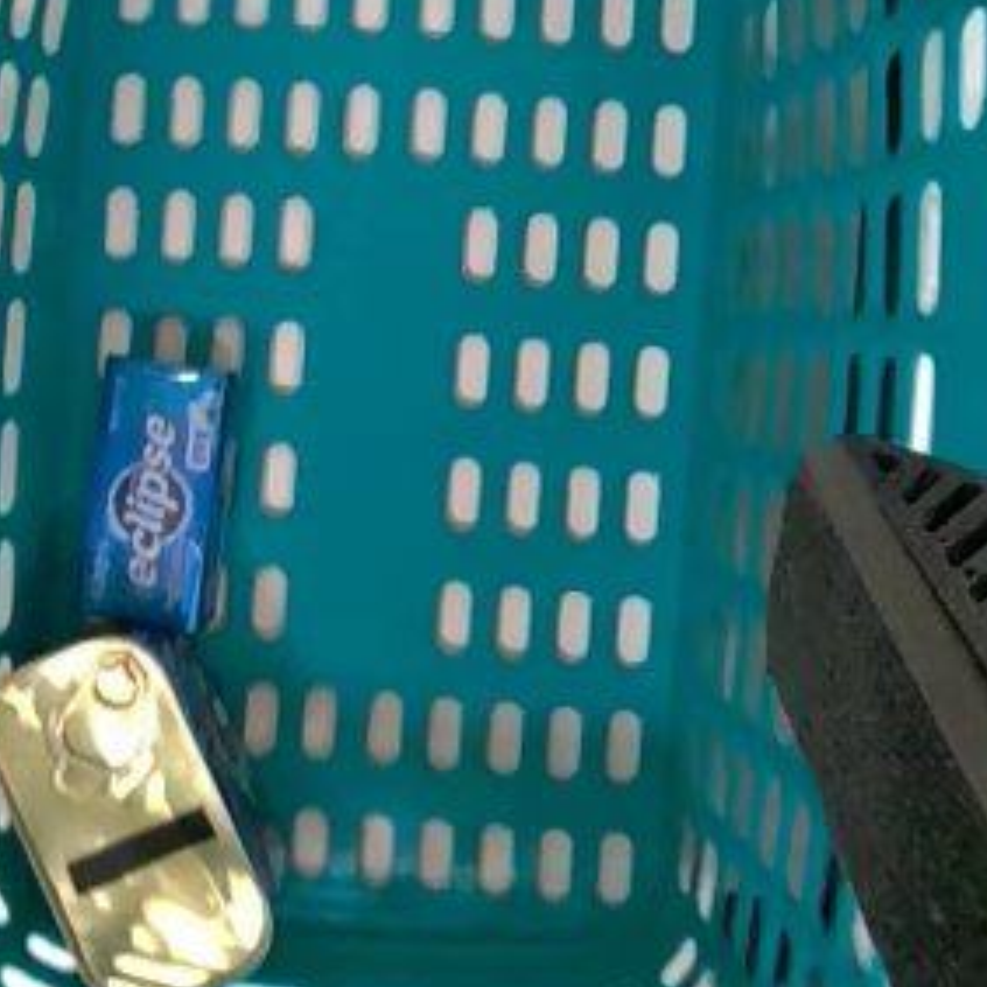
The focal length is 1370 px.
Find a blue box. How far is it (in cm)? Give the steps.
Pixel: (159, 446)
Endpoints: (89, 487), (221, 506)
Apparent size = √((221 − 89)² + (506 − 487)²) = 133 px
Real size ≈ 3.9 cm
Distance from the camera = focal length × real size / apparent size = 1370 × 3.9 / 133 = 40.2 cm
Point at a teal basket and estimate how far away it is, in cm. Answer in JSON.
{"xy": [551, 12], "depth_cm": 41.2}
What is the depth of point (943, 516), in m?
0.106
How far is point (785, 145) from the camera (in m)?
0.349
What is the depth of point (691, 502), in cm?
40.4
